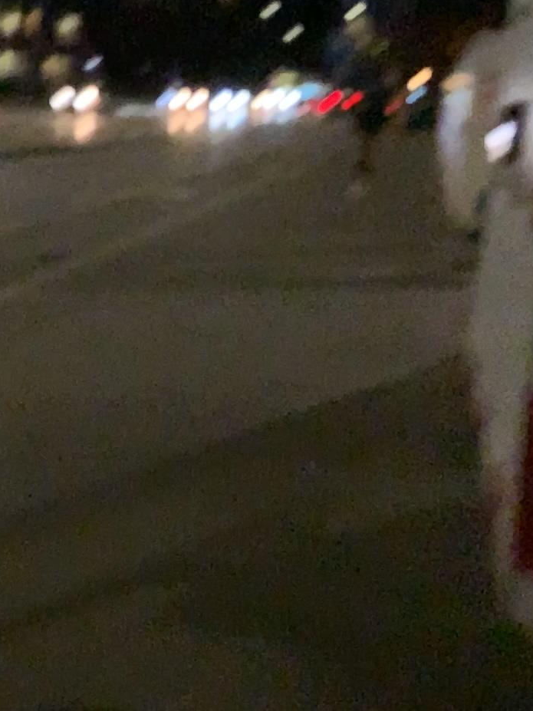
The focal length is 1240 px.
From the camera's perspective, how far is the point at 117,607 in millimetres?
3263

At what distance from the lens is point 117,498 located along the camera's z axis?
4121mm

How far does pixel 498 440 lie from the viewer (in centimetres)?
447

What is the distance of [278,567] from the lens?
3.64m

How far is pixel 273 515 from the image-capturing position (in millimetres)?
4070

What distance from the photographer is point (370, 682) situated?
2.97 m
